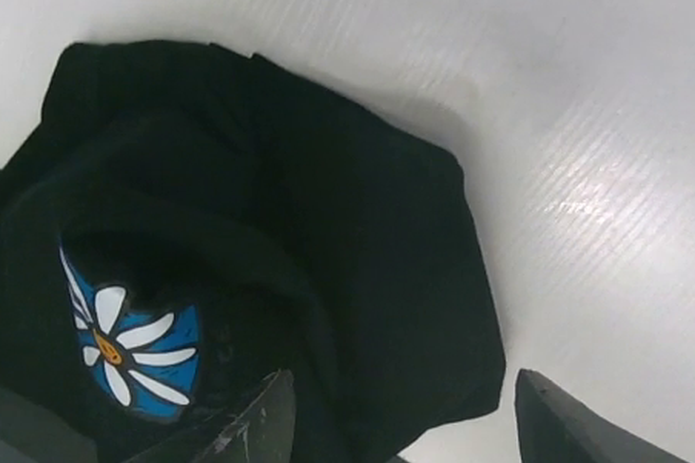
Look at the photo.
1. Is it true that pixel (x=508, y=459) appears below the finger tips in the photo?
yes
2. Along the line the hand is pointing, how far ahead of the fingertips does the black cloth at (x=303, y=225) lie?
roughly 148mm
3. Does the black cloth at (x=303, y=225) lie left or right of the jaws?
left
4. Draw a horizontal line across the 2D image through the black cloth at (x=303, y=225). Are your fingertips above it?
no
